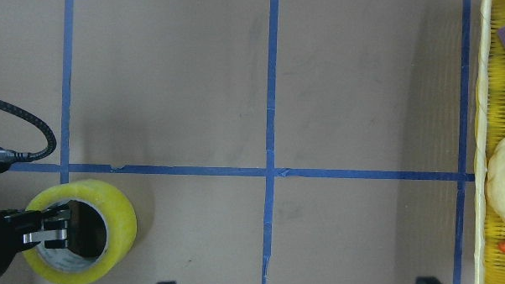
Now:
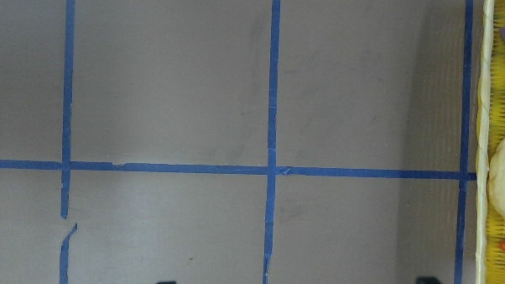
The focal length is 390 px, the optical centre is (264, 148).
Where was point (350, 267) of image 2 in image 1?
[349, 269]
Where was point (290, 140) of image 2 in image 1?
[289, 142]
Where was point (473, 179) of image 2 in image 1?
[471, 180]
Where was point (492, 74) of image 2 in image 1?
[490, 75]
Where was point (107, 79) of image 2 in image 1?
[106, 81]
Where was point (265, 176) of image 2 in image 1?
[263, 178]
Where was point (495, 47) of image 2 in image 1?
[492, 48]
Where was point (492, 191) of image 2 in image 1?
[491, 192]
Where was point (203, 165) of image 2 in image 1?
[201, 166]
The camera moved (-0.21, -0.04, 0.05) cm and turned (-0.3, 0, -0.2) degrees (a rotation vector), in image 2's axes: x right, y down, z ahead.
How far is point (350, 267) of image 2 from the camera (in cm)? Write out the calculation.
In image 1: (349, 269)
Lens distortion: small
Without the rotation = (349, 269) rotated by (0.3, 0, 0.2) degrees = (348, 267)
Parallax in x = 348 − 350 = -2 px, too small to triangulate
Estimated depth ≈ 47.4 cm
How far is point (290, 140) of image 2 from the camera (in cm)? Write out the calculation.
In image 1: (289, 142)
Lens distortion: small
Without the rotation = (289, 142) rotated by (0.3, 0, 0.2) degrees = (289, 140)
Parallax in x = 289 − 290 = -1 px, too small to triangulate
Estimated depth ≈ 46.9 cm
